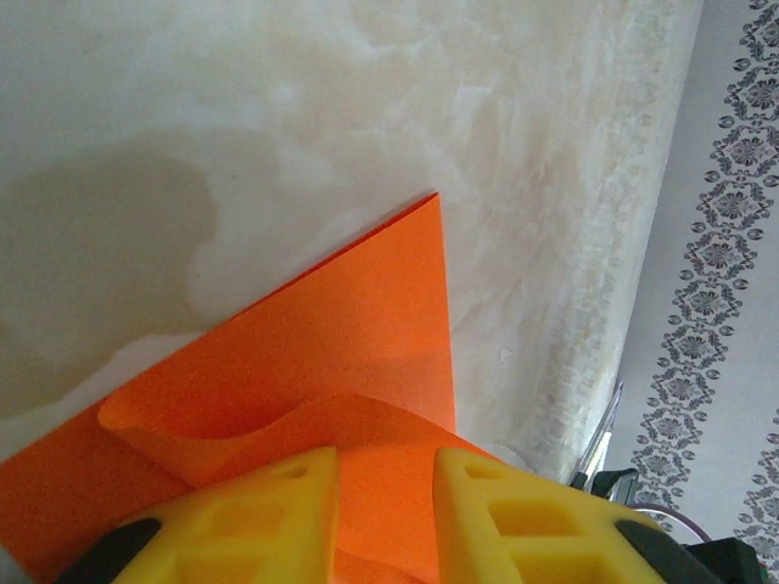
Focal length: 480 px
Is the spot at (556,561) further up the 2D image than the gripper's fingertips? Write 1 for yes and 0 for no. 0
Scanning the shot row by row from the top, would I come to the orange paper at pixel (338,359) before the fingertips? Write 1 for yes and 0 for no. 1
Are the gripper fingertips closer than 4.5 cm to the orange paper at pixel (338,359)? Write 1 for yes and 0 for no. 1
